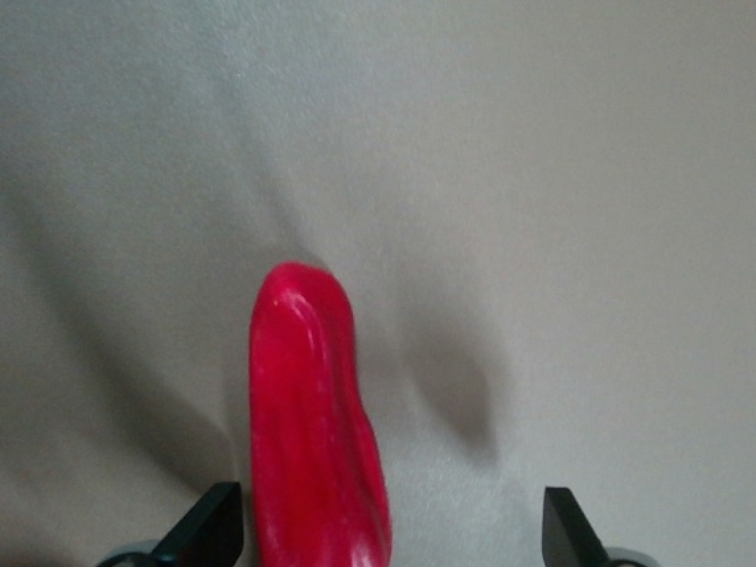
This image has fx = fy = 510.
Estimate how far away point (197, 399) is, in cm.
14.6
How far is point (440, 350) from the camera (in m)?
0.160
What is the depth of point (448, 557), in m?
0.170
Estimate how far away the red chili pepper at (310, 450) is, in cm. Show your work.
True span ~ 3.3 cm
Opposite edges: (252, 456), (375, 444)
Span in the image = sqrt((375 - 252)**2 + (456 - 444)**2) = 124 px
Distance = focal length * true span / span in the image = 510 * 3.3 / 124 = 13.6 cm
